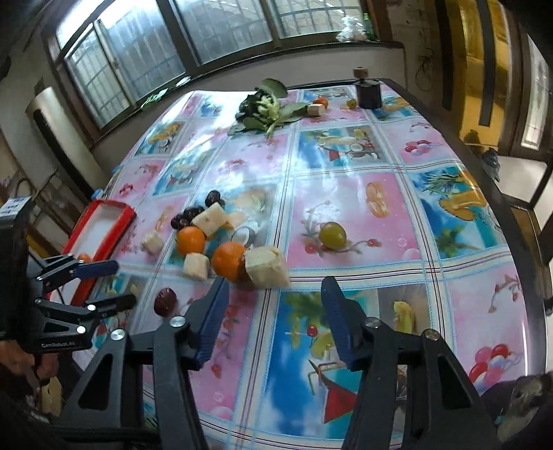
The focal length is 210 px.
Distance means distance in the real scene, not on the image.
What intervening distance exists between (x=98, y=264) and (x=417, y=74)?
165.3 cm

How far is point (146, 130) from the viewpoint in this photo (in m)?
1.358

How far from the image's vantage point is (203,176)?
0.342 m

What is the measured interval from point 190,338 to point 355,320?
6.6cm

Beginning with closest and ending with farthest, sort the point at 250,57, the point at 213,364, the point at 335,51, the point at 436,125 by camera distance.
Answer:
the point at 213,364, the point at 436,125, the point at 335,51, the point at 250,57

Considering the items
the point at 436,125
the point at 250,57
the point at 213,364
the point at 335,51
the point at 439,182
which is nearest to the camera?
the point at 213,364

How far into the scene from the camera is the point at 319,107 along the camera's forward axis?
1.214 ft

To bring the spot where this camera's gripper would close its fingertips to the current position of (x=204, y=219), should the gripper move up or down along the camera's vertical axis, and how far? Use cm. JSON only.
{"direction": "up", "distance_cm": 4.6}

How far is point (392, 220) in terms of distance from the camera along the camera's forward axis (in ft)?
0.623

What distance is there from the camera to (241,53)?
102.9 centimetres

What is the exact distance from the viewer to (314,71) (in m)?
1.002

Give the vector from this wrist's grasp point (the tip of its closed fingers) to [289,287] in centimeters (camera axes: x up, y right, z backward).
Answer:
(-1.6, 1.2, -5.1)

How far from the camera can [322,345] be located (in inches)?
5.52

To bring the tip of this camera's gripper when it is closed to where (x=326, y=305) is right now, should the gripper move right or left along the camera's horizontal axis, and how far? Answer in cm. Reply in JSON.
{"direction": "right", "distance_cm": 2.6}

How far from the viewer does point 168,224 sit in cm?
28.8

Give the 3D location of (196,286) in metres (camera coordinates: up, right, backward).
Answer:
(-0.061, -0.081, -0.207)

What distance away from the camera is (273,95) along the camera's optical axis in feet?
1.437

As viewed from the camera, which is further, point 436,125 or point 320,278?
point 436,125

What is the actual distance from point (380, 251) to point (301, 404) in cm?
14.4

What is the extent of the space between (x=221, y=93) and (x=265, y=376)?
2.319 ft

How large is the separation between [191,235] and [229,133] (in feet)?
1.037

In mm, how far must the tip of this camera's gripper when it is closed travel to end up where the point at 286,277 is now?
42

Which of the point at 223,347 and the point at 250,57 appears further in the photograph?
the point at 250,57

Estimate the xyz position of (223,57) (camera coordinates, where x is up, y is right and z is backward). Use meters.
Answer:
(1.138, -0.340, -1.058)

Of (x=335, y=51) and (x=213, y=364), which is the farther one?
(x=335, y=51)

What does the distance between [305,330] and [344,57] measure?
136.9cm

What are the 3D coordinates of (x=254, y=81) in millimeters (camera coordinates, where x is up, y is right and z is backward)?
(901, -124, -1086)
